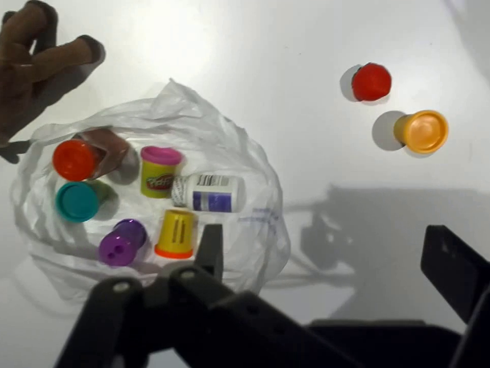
**Measure the width of the red-lidded jar at (73, 159) from the image. [centimeters]**
5.2 centimetres

**Estimate the distance that separates the pink-lidded tub at (160, 176) and the white bottle at (214, 193). [centimeters]**
7.1 centimetres

**how far is the teal-lidded tub at (76, 202) from the red-lidded jar at (73, 159) in real life
[centimeters]**
8.7 centimetres

**Work out how far the yellow tub at (176, 233) is from the purple container at (124, 244). [centimeters]**
6.4 centimetres

